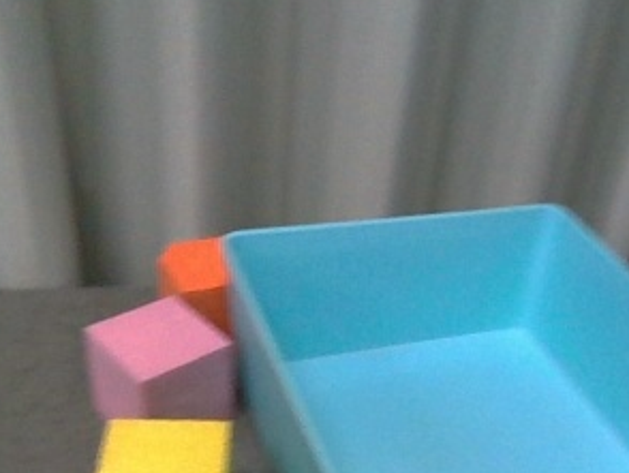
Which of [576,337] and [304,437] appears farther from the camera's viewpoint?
[576,337]

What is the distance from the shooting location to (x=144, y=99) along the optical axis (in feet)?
2.055

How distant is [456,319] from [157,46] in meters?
0.276

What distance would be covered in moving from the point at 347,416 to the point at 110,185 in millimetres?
265

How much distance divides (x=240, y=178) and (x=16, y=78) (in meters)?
0.172

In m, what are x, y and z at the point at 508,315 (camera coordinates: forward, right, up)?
(0.621, 0.144, -0.058)

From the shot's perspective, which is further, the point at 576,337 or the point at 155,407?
the point at 576,337

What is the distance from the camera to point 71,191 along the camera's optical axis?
2.124ft

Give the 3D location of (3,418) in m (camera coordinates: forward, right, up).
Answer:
(0.517, -0.184, -0.109)

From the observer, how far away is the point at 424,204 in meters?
0.716

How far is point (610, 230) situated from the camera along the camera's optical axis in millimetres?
687

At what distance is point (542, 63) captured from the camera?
612 millimetres

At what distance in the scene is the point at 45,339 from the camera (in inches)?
23.21

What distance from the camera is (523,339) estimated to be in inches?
24.46

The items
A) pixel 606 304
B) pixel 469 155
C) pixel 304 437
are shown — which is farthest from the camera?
pixel 469 155

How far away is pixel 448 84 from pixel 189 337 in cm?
29.7

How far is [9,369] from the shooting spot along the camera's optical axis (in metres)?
0.559

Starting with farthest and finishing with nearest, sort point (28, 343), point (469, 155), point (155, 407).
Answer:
point (469, 155), point (28, 343), point (155, 407)

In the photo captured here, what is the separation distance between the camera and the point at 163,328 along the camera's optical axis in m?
0.503

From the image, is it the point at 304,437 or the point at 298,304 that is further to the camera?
the point at 298,304

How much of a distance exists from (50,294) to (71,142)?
0.358ft

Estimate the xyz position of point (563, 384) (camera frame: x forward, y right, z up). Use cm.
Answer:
(57.6, 17.4, -10.2)

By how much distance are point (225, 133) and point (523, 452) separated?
1.015 feet
